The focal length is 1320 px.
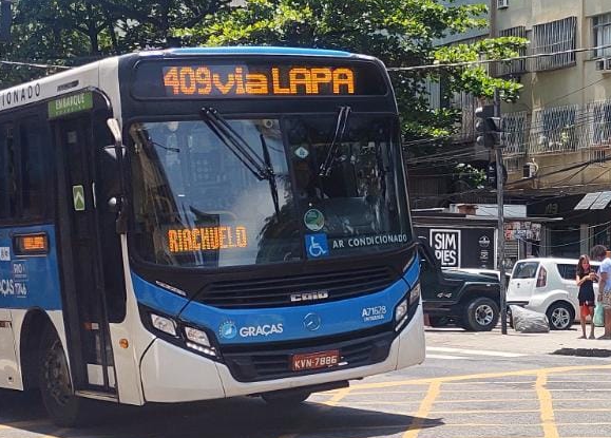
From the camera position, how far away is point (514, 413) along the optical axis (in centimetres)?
1238

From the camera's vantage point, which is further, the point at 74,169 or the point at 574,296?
the point at 574,296

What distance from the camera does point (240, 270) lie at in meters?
11.1

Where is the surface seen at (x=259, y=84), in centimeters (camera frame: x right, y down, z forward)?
(-40, -116, 1150)

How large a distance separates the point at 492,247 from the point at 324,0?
30.1 ft

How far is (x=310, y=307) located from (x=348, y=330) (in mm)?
461

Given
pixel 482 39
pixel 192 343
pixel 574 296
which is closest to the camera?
pixel 192 343

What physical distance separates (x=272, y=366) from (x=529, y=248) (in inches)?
1237

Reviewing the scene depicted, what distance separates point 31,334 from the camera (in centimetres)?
1306

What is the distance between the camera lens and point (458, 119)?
4299cm

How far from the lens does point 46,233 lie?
40.8 feet

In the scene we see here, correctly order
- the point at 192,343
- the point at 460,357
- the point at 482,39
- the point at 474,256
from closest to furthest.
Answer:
the point at 192,343
the point at 460,357
the point at 474,256
the point at 482,39

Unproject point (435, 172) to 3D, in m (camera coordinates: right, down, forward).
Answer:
(4.73, -1.69, 48.07)

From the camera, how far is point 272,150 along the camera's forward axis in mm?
11396

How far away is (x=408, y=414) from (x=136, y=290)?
10.3ft

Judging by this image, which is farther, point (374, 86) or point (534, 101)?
point (534, 101)

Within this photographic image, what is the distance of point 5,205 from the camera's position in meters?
13.3

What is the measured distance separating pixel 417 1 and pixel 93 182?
28.8 m

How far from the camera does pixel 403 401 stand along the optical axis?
13722mm

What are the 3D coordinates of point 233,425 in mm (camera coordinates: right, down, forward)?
(-666, 1938, 12533)

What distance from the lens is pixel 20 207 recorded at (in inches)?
510

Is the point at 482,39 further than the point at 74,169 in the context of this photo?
Yes

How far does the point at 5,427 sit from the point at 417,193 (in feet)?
129
